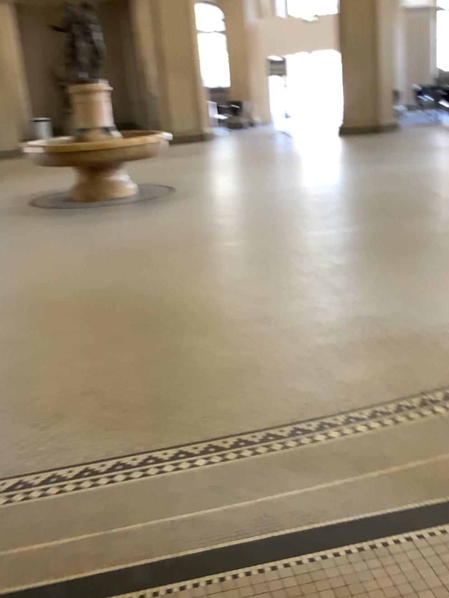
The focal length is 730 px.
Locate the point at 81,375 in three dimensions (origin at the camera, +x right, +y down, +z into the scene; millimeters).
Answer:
(-751, 404, 3856)

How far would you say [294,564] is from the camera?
2.21 m

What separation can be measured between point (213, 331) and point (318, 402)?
1177mm

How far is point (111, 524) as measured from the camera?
8.25ft

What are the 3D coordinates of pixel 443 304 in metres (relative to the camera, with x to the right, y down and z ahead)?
(1.34, 0.04, 4.38)

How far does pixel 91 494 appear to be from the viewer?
107 inches

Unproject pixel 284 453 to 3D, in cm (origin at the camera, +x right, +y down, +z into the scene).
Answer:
(24, 61, 287)

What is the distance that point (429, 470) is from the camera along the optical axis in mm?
2635

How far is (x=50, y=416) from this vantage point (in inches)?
135

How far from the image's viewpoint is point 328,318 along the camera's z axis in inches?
172

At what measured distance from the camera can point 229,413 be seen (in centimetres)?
327

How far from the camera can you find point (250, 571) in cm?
220

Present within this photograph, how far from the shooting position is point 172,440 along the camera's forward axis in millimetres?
3077
